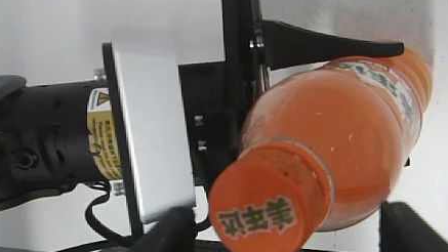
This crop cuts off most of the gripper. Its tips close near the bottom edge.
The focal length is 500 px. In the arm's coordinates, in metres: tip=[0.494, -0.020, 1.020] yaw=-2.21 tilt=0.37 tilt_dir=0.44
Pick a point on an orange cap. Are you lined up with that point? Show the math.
Orange cap: at (271, 199)
Spot straight below the gripper: (304, 216)
Gap right in the image: about -0.009 m
Gap up in the image: about 0.004 m
Image right, in the arm's axes = (cos(yaw), sin(yaw)) = (cos(-2.21), sin(-2.21)) = (-0.597, -0.803)
Image up, in the arm's axes = (-sin(yaw), cos(yaw)) = (0.803, -0.597)
Move = gap right * image right + gap up * image up = -0.009 * (-0.597, -0.803) + 0.004 * (0.803, -0.597) = (0.009, 0.005) m
New position = tip + move = (0.494, -0.020) + (0.009, 0.005) = (0.503, -0.015) m
Distance to move = sqrt(0.009^2 + 0.005^2) = 0.010 m
Lined up (within 0.02 m)? 0.010 < 0.02, so yes
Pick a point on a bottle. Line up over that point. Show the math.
Bottle: at (329, 137)
Spot straight below the gripper: (304, 216)
Gap right in the image: about -0.001 m
Gap up in the image: about 0.014 m
Image right, in the arm's axes = (cos(yaw), sin(yaw)) = (cos(-2.21), sin(-2.21)) = (-0.597, -0.803)
Image up, in the arm's axes = (-sin(yaw), cos(yaw)) = (0.803, -0.597)
Move = gap right * image right + gap up * image up = -0.001 * (-0.597, -0.803) + 0.014 * (0.803, -0.597) = (0.012, -0.008) m
New position = tip + move = (0.494, -0.020) + (0.012, -0.008) = (0.506, -0.028) m
Distance to move = sqrt(0.012^2 + (-0.008)^2) = 0.014 m
Lined up to begin with (within 0.02 m)? 0.014 < 0.02, so yes
